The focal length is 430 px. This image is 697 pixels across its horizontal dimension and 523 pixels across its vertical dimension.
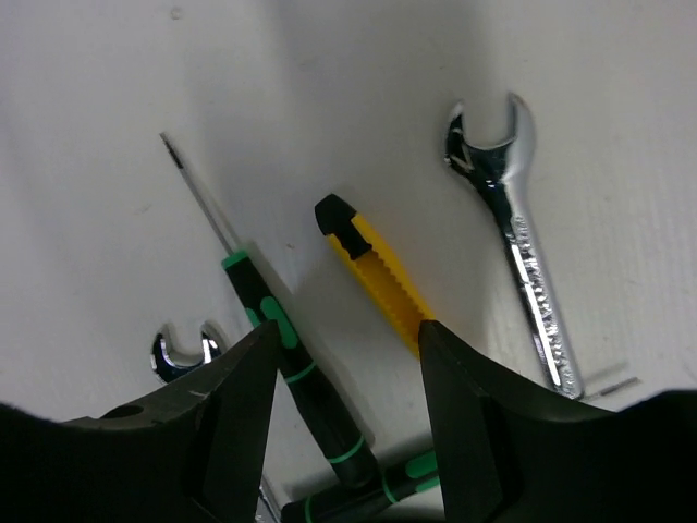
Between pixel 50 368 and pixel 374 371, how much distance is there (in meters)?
0.139

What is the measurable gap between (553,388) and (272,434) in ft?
0.367

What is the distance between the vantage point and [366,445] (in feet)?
0.539

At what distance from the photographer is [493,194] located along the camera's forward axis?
14.2 cm

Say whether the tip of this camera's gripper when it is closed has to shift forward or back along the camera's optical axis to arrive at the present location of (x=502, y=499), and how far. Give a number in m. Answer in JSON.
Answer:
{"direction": "back", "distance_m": 0.082}

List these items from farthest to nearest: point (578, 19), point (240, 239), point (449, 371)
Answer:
1. point (240, 239)
2. point (578, 19)
3. point (449, 371)

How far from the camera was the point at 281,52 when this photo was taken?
0.140m

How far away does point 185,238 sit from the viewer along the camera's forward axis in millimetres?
160

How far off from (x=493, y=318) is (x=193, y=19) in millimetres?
145

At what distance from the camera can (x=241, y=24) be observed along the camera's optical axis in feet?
0.455

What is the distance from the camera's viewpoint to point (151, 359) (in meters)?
0.174

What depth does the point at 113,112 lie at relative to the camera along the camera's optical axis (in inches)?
5.93

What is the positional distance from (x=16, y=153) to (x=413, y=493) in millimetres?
199

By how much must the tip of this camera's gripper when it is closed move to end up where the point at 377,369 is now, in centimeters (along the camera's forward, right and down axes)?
(1.6, 1.1, 1.7)

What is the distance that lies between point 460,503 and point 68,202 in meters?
0.167

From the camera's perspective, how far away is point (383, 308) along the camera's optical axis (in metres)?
0.153

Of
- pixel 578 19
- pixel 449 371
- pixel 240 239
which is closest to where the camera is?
pixel 449 371

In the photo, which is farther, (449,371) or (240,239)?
(240,239)

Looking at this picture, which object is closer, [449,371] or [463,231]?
[449,371]

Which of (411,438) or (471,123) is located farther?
(411,438)

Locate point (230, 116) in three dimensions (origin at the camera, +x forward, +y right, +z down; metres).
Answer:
(0.147, -0.042, -0.051)

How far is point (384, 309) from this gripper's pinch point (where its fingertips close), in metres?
0.016

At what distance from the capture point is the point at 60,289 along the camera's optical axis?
17.1 cm

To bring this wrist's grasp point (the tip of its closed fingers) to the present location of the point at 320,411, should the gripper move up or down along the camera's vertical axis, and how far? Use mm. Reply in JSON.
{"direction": "down", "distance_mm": 30}

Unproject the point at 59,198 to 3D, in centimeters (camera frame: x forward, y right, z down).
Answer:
(16.1, -11.2, -2.5)

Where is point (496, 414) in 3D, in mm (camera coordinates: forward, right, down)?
(71, 24, 25)

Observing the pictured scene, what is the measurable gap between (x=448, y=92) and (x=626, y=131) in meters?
0.058
